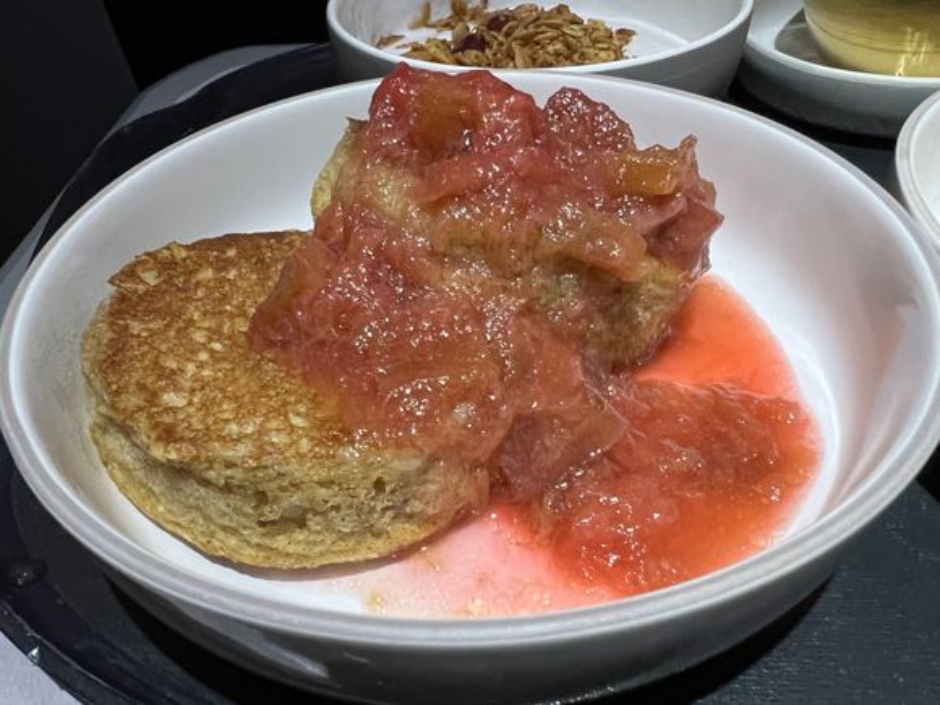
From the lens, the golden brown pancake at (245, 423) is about 26.4cm away.
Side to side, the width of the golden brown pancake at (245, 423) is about 7.0cm.
